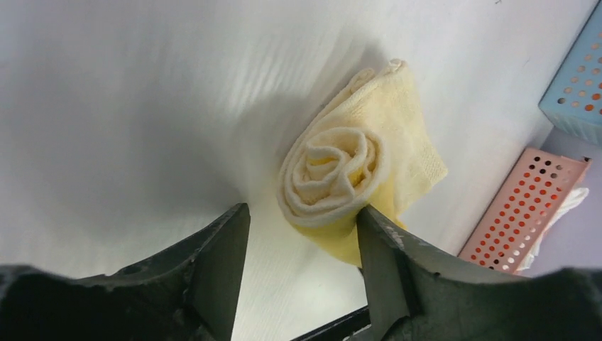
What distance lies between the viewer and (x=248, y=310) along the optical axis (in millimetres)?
197

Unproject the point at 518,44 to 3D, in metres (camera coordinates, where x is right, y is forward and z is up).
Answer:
(0.204, 0.291, 0.122)

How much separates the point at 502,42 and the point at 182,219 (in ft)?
0.968

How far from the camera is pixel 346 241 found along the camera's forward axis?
15.4cm

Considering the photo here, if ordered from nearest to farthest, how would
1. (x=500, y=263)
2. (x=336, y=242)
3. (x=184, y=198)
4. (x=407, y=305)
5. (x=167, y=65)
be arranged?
(x=407, y=305) < (x=167, y=65) < (x=184, y=198) < (x=336, y=242) < (x=500, y=263)

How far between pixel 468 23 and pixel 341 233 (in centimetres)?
17.7

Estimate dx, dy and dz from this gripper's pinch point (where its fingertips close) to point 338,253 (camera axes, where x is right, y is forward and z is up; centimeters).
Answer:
(1.9, 1.1, -2.4)

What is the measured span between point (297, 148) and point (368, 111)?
39 mm

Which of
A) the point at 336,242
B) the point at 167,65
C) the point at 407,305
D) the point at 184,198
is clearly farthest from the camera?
the point at 336,242

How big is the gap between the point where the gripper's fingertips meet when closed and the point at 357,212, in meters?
0.027

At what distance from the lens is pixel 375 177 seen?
136mm

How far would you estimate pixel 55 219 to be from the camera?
10.0 cm

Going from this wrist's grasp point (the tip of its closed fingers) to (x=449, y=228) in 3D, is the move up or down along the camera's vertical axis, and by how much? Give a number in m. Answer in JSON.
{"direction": "down", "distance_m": 0.061}

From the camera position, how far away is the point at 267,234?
6.89 inches

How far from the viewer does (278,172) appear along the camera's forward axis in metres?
0.157

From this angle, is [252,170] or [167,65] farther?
[252,170]

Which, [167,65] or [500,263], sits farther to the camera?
[500,263]

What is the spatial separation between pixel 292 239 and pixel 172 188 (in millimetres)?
90

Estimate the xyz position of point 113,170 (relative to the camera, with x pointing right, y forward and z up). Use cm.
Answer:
(-6.6, 10.5, 0.0)

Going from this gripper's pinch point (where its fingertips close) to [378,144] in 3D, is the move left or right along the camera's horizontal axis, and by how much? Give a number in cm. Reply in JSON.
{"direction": "right", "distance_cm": 3.6}

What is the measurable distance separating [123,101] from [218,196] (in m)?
0.057

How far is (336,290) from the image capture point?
10.69 inches

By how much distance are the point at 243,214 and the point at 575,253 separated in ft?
2.487

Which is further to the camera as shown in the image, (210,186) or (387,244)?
(210,186)

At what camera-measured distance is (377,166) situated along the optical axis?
0.140 meters

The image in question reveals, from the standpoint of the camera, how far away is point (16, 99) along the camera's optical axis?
0.266 feet

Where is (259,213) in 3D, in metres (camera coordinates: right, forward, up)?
(-0.024, 0.162, -0.022)
